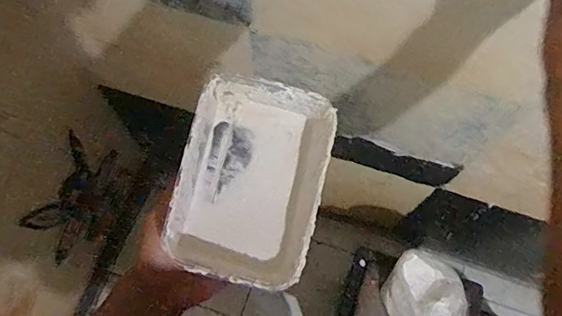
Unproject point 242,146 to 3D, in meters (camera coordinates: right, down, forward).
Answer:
(-0.036, -0.011, 0.443)

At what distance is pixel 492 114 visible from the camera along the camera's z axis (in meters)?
0.697

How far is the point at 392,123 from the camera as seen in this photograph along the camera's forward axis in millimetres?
801

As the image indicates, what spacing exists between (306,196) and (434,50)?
305 mm

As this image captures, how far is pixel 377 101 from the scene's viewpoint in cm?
75.5

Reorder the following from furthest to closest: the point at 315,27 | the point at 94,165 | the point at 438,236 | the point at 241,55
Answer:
the point at 438,236
the point at 94,165
the point at 241,55
the point at 315,27

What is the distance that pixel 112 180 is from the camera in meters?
1.126

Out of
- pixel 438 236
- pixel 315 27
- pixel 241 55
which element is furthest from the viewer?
pixel 438 236

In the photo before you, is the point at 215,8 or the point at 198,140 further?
the point at 215,8

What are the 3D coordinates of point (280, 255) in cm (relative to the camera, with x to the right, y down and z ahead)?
(-0.1, 8.5, 41.6)

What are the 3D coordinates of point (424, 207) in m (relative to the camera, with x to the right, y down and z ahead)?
(0.368, 0.126, 1.226)

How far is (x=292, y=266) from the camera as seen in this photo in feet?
1.308

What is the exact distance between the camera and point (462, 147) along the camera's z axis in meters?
0.811

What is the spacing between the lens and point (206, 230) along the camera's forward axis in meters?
0.426

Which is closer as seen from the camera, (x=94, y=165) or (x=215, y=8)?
(x=215, y=8)

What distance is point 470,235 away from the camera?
1.165 meters

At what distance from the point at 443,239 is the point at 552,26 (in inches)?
36.20

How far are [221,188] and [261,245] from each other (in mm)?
62

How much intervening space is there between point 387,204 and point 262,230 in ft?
2.850

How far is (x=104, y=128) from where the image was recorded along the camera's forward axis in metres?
1.039

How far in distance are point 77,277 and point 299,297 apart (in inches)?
23.82

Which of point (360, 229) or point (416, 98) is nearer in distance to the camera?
point (416, 98)

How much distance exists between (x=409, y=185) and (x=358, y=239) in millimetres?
230
